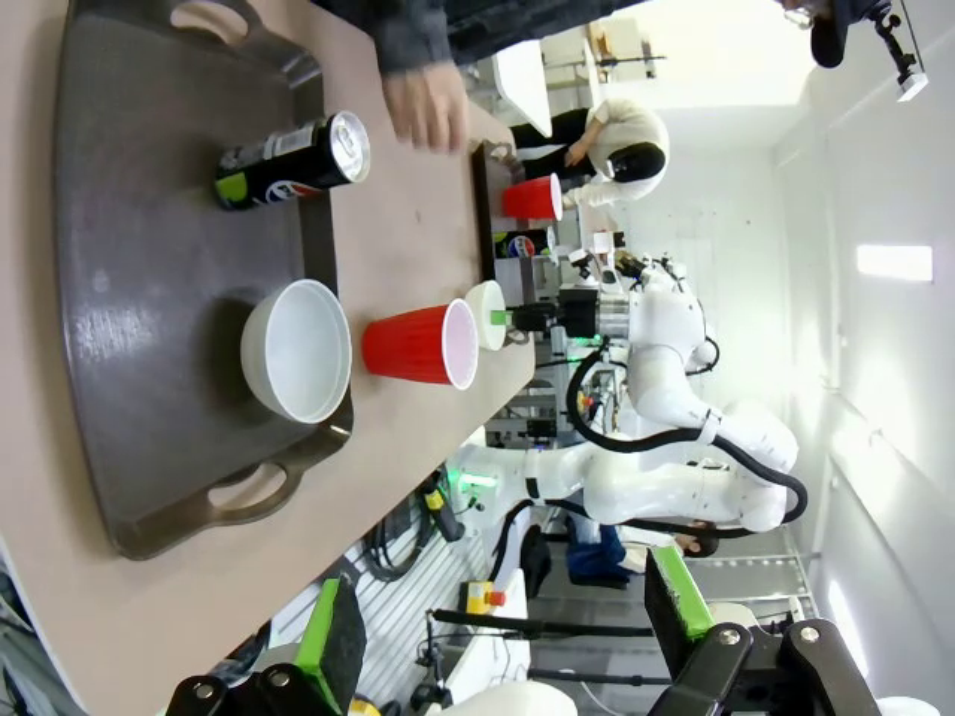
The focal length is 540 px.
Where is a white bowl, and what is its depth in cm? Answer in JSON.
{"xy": [296, 339], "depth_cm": 47.0}
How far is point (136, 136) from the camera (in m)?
0.308
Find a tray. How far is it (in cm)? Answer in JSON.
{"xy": [167, 272], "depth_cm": 35.1}
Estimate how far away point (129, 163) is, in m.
0.306
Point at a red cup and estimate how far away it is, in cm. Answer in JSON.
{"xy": [429, 343], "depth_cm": 56.1}
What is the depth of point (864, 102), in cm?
248.7
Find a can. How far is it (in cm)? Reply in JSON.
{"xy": [309, 160], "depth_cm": 35.1}
